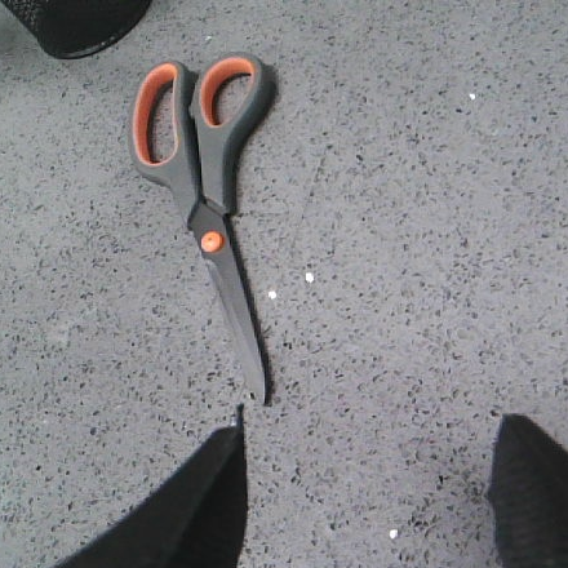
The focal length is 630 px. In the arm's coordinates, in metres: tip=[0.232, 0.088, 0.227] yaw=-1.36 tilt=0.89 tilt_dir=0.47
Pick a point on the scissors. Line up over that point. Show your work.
Scissors: at (202, 164)
Where the gripper would land: (478, 541)
Offset right in the image ≈ -0.111 m
Offset up in the image ≈ 0.175 m
Image right, in the arm's axes = (cos(yaw), sin(yaw)) = (cos(-1.36), sin(-1.36)) = (0.209, -0.978)
Image up, in the arm's axes = (-sin(yaw), cos(yaw)) = (0.978, 0.209)
Move = offset right × image right + offset up × image up = -0.111 × (0.209, -0.978) + 0.175 × (0.978, 0.209) = (0.148, 0.145) m
New position = tip + move = (0.232, 0.088) + (0.148, 0.145) = (0.380, 0.233) m
Length of the move = √(0.148² + 0.145²) = 0.207 m
Lined up to begin with (within 0.02 m)? 0.207 ≥ 0.02, so no
